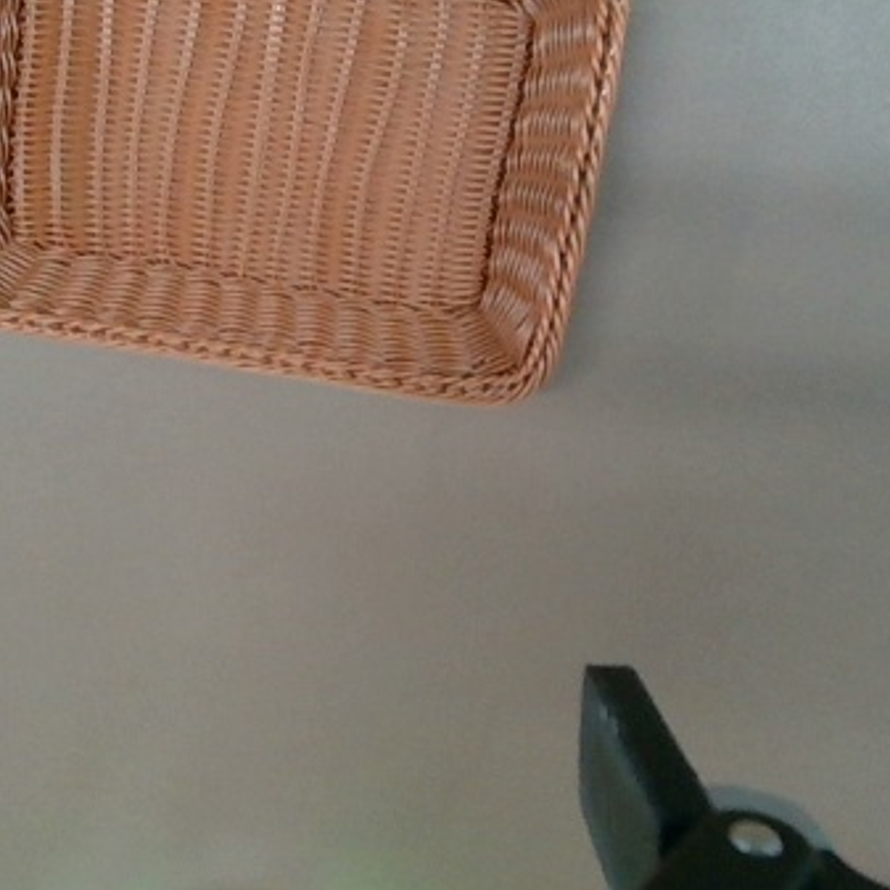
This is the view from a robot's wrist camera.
Tell me how much farther the gripper must advance to line up with the brown basket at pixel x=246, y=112.
A. 41.3 cm
B. 75.7 cm
C. 12.3 cm
D. 22.5 cm
=> A
If the end effector should aim straight at the brown basket, what in-plane move is needed?
A. 4.5 cm right, 14.8 cm down
B. 4.5 cm left, 14.8 cm up
C. 4.5 cm left, 14.8 cm down
D. 4.5 cm right, 14.8 cm up
=> B
